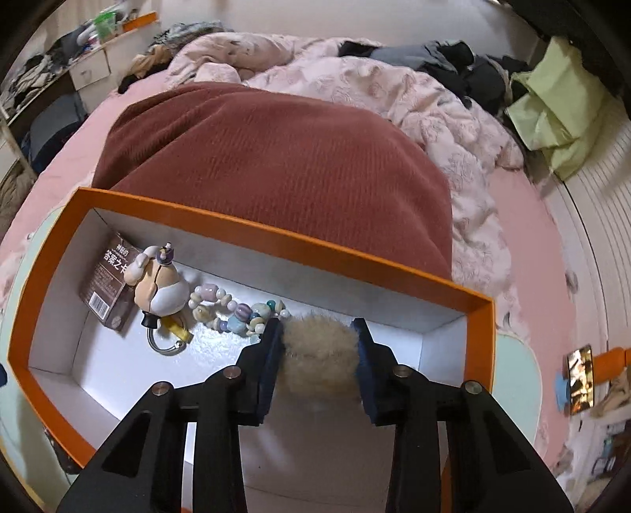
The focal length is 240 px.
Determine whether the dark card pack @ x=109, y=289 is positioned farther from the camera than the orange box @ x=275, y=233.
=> Yep
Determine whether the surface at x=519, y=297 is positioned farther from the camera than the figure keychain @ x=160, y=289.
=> Yep
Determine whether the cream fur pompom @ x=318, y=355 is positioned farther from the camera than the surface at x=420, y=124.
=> Nope
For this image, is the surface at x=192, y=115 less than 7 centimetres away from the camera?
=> Nope
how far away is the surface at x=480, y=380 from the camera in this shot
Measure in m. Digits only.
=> 0.075
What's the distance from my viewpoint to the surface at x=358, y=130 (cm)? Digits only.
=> 17.1
